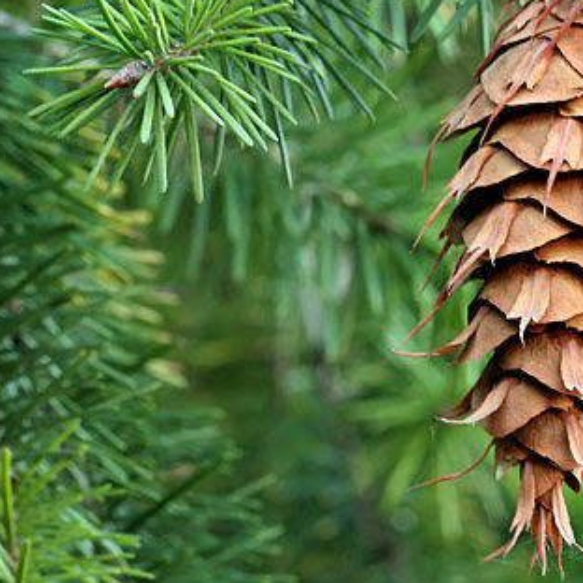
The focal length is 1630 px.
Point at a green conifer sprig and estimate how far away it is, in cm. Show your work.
Location: (178, 58)
Endpoints: (32, 71), (309, 38)
Span in the image = sqrt((309 - 32)^2 + (71 - 38)^2) = 279 px
Physical span ≈ 4.1 cm
Distance = focal length * physical span / span in the image = 1630 * 4.1 / 279 = 24.0 cm
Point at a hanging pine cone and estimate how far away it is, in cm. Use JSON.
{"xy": [559, 236], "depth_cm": 23.8}
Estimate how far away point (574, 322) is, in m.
0.237
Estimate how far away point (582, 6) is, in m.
0.248
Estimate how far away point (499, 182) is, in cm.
24.2
